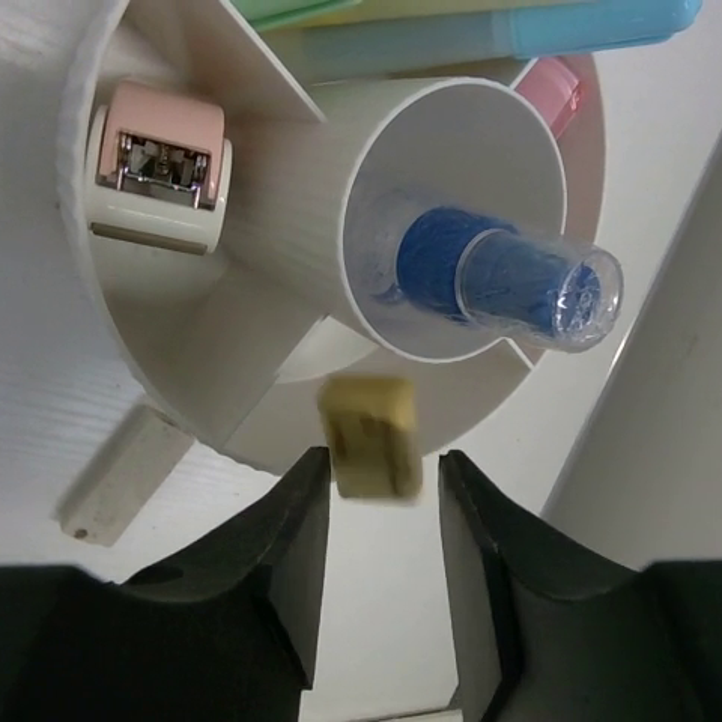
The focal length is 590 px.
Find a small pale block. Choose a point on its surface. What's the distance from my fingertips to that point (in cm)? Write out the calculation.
Where the fingertips would meet: pixel (383, 454), depth ≈ 14.9 cm
Small pale block: pixel (369, 412), depth ≈ 13.6 cm
Forward = object depth - fingertip depth = 13.6 - 14.9 = -1.3 cm
Right of the fingertips ≈ -0.3 cm
Down from the fingertips ≈ -1.1 cm
Total distance = √(forward² + right² + down²) = √((-1.3)² + (-0.3)² + (-1.1)²) = 1.7 cm
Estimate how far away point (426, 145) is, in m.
0.13
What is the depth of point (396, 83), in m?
0.12
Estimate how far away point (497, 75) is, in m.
0.15
